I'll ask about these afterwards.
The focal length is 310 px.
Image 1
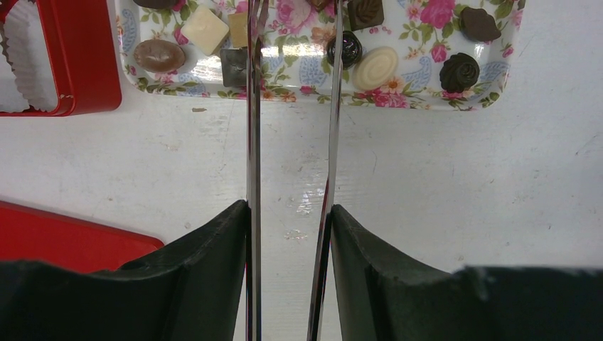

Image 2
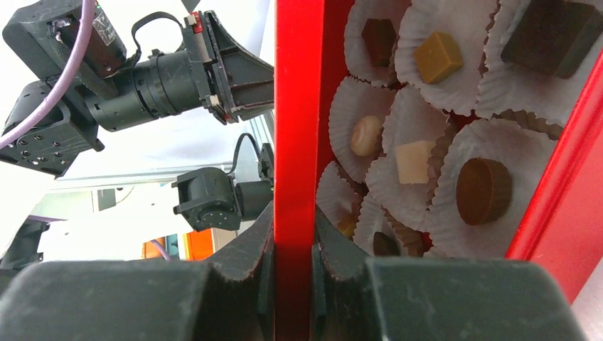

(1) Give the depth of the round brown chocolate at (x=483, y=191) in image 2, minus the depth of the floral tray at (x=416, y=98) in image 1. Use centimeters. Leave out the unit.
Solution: -6.4
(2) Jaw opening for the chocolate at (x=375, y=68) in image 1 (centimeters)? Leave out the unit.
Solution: 2.5
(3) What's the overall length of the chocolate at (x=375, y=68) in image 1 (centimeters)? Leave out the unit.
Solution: 3.8
